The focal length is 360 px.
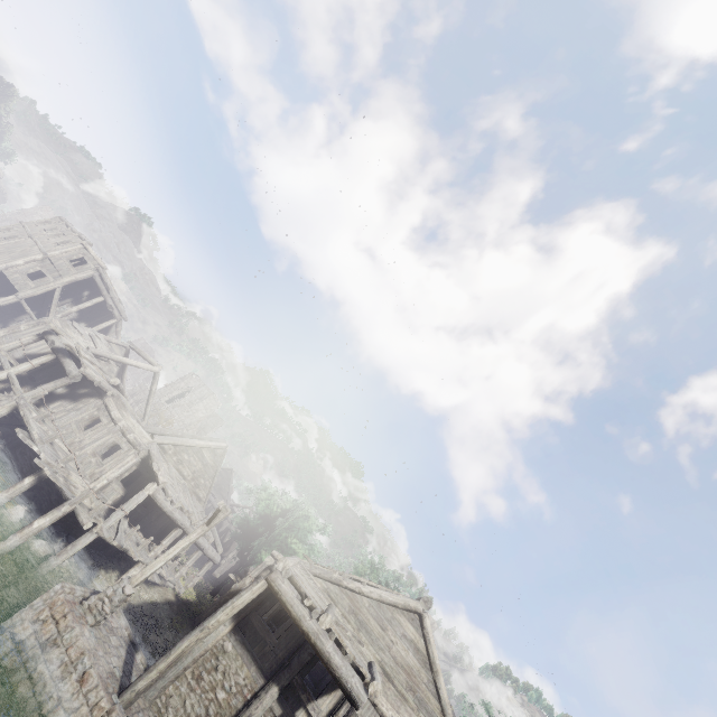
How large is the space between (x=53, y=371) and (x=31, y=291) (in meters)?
10.2

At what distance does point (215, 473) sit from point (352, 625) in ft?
44.0

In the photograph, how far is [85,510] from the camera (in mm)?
14328

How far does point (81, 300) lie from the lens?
101ft

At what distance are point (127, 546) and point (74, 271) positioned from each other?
22.5 meters

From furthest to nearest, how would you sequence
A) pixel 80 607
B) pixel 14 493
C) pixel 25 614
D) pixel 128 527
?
pixel 128 527 > pixel 14 493 > pixel 80 607 > pixel 25 614

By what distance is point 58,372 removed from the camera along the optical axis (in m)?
20.9

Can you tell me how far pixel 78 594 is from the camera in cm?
1114

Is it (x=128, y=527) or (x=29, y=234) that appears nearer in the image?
(x=128, y=527)

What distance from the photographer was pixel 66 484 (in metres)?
14.5

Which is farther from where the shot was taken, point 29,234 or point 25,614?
point 29,234

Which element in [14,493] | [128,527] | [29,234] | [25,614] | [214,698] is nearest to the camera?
[25,614]

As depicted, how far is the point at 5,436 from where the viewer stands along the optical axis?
17531 millimetres

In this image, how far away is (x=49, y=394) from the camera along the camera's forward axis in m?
19.6

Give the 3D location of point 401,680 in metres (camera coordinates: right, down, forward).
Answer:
(1.52, 11.36, 12.65)

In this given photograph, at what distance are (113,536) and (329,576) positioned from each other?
378 inches

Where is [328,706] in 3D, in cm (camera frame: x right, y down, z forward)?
(-99, 1157, 1192)

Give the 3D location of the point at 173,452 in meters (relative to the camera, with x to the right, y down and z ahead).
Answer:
(-10.10, 5.10, 19.53)

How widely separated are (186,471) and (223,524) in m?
27.6

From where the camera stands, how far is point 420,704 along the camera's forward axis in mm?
12344

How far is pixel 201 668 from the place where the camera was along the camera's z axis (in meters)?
12.0

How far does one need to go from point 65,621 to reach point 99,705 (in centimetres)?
235

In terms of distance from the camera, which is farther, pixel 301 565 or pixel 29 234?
pixel 29 234
